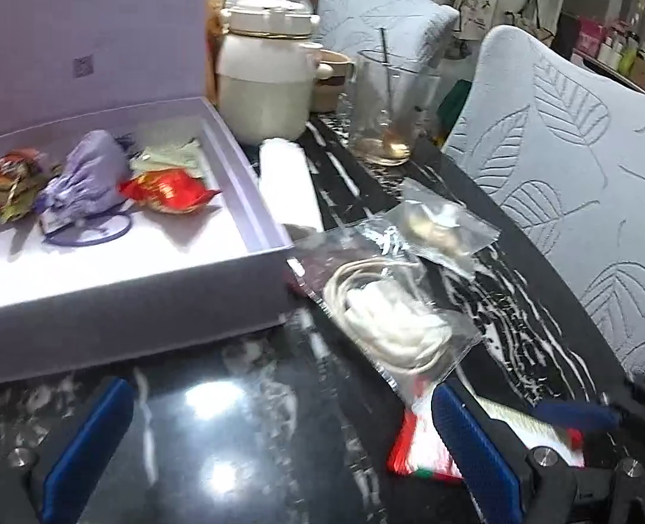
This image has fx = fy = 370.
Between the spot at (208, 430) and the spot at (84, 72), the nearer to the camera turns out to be the spot at (208, 430).
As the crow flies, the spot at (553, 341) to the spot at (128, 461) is twenty-nine centimetres.
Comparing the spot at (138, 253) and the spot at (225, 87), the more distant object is the spot at (225, 87).
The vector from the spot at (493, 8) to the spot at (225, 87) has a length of two hundred twenty-three centimetres.
